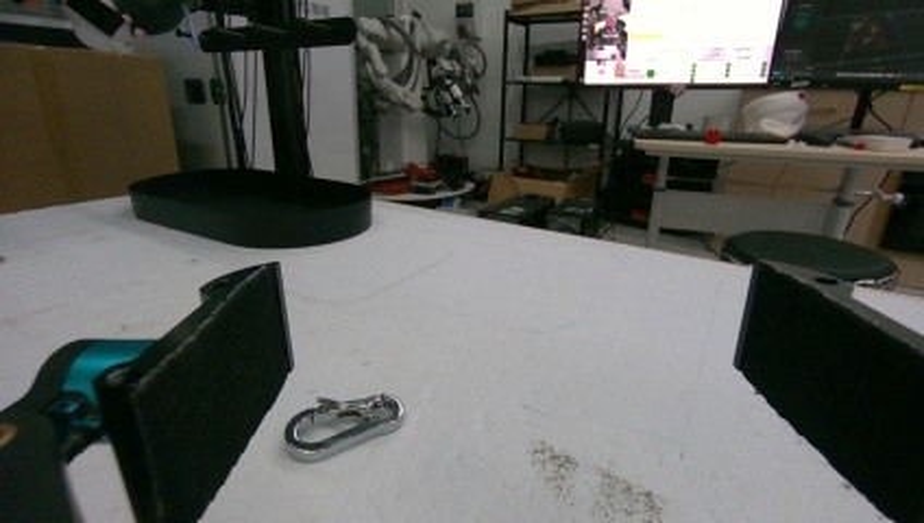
What's the biggest dimension of the small silver metal carabiner clip?
1) 2.1 cm
2) 4.6 cm
3) 1.4 cm
4) 3.1 cm

2

